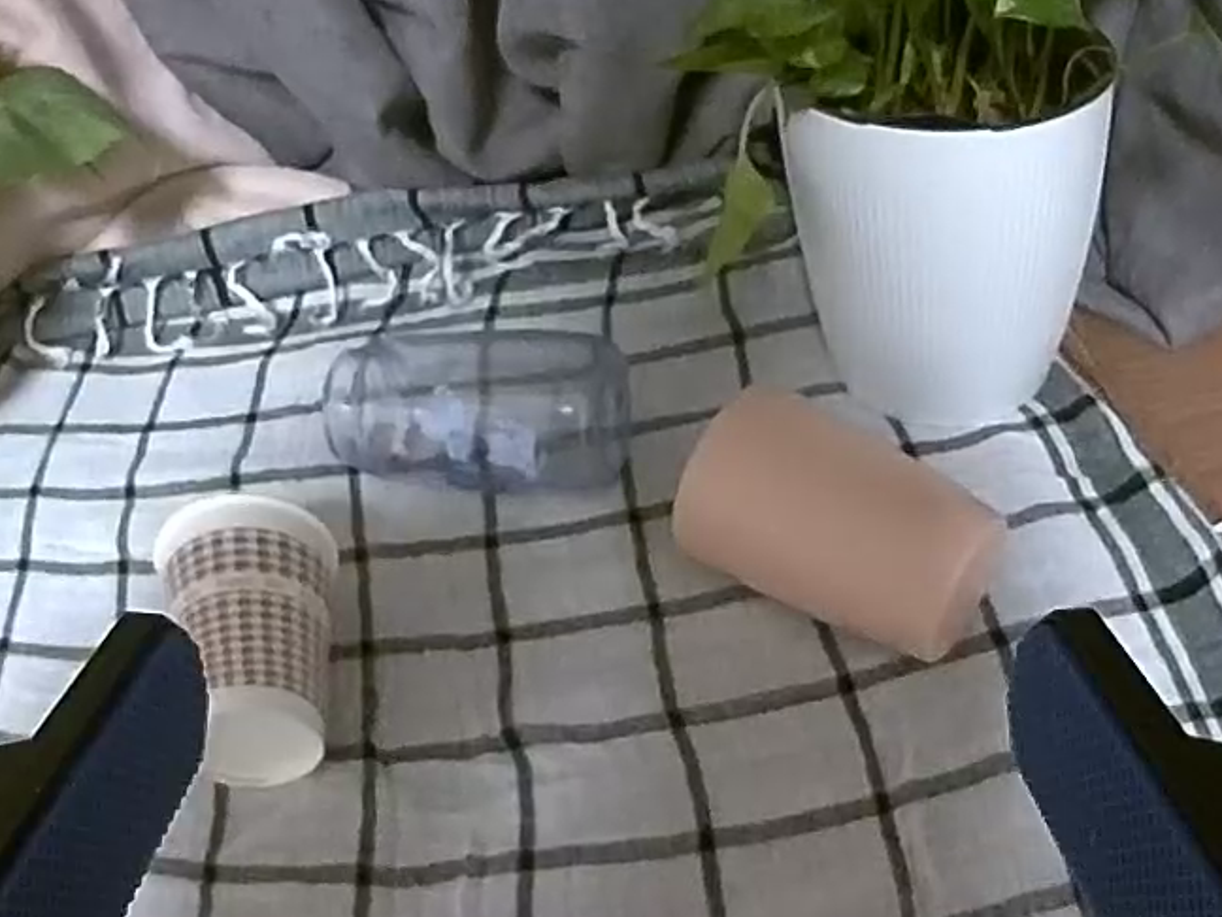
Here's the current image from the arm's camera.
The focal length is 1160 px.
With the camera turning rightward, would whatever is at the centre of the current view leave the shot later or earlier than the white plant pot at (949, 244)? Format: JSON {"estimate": "earlier"}
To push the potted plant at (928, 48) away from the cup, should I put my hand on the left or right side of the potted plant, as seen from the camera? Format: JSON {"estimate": "left"}
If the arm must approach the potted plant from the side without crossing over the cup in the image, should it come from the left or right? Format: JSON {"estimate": "right"}
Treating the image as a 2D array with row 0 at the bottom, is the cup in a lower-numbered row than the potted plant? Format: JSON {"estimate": "yes"}
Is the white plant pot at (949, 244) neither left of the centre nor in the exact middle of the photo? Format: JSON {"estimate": "yes"}
